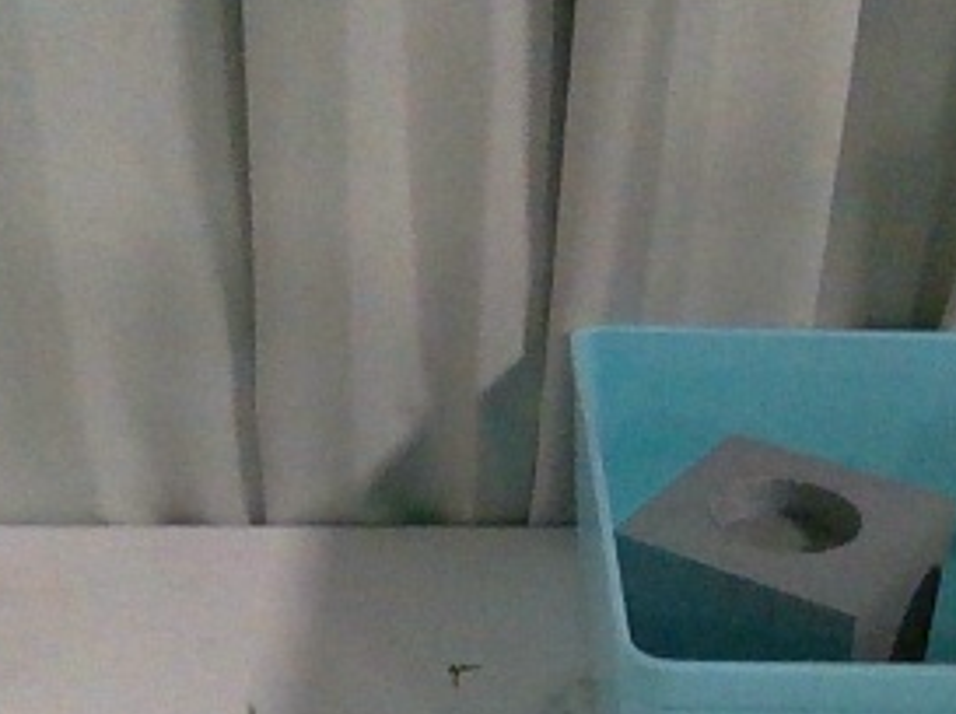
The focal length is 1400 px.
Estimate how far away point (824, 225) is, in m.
0.556
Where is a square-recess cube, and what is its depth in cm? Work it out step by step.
Position in the image: (782, 554)
Edges: (621, 549), (947, 549)
Size in pixels = 947 - 621 = 326 px
Real size ≈ 10.9 cm
Depth = focal length · real size / size in pixels = 1400 · 10.9 / 326 = 46.8 cm
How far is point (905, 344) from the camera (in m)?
0.575
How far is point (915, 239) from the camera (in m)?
0.578
